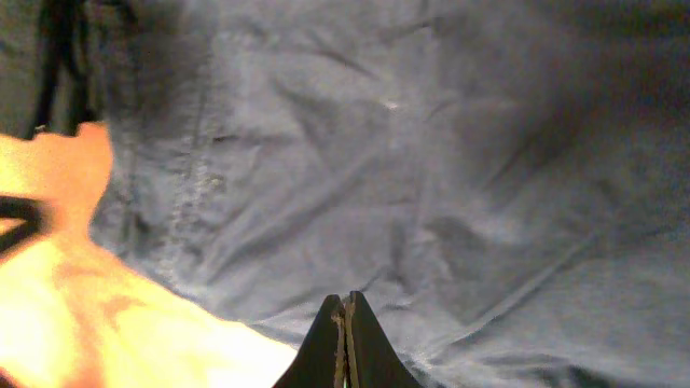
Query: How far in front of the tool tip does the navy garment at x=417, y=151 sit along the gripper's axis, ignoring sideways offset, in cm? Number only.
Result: 10.1
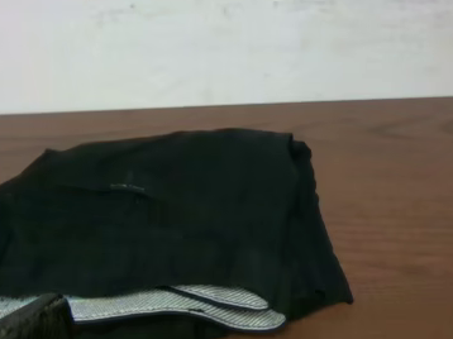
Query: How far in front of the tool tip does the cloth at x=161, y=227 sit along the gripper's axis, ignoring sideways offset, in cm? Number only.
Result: 17.3
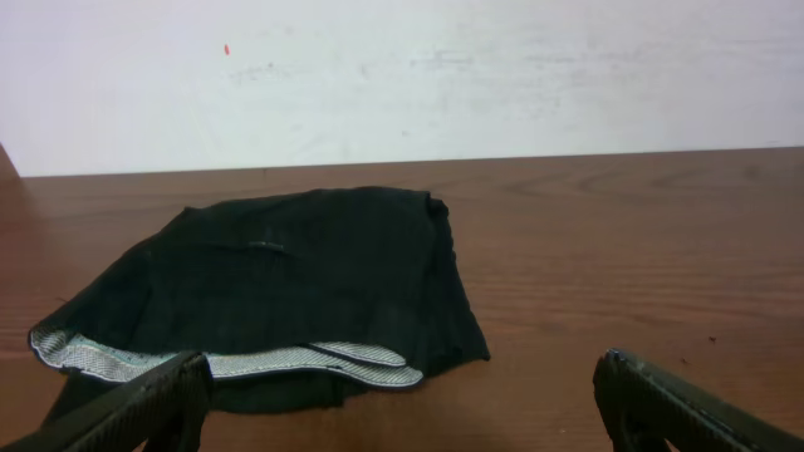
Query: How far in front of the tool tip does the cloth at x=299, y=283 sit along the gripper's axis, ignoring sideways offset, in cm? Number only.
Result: 17.4
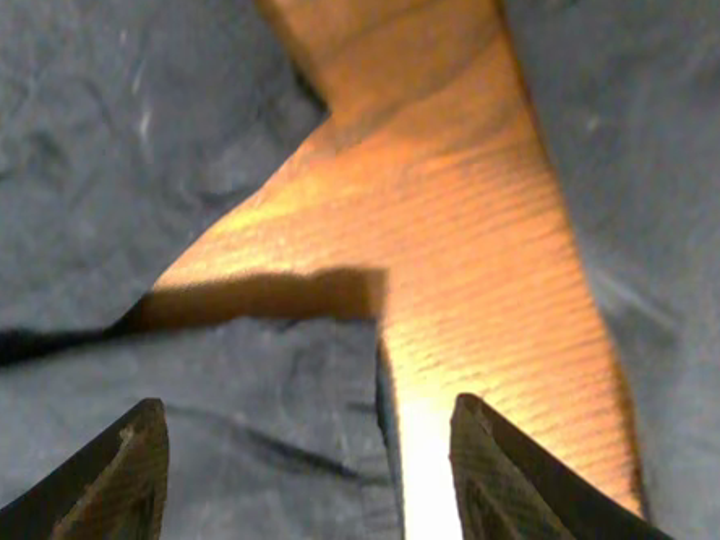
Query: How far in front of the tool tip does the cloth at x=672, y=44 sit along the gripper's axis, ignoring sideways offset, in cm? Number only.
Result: 9.6
